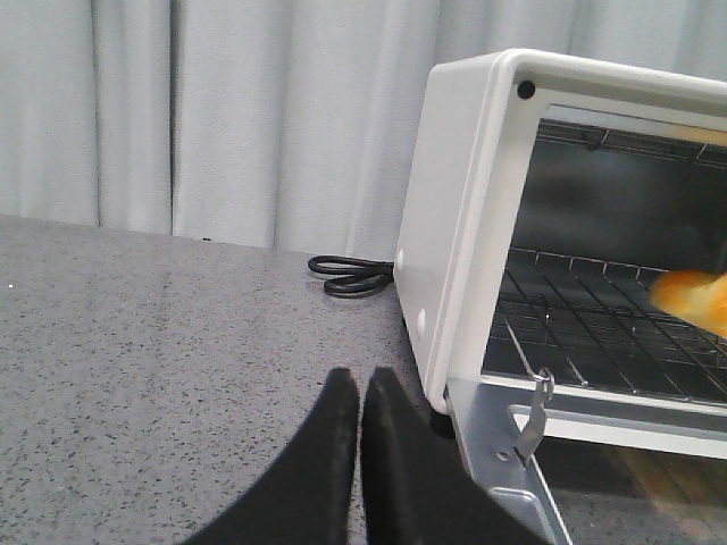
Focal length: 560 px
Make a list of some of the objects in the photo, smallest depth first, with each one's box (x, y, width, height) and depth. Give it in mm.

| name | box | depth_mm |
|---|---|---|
| orange bread | [650, 270, 77, 68] | 313 |
| black power cord | [308, 255, 85, 44] | 532 |

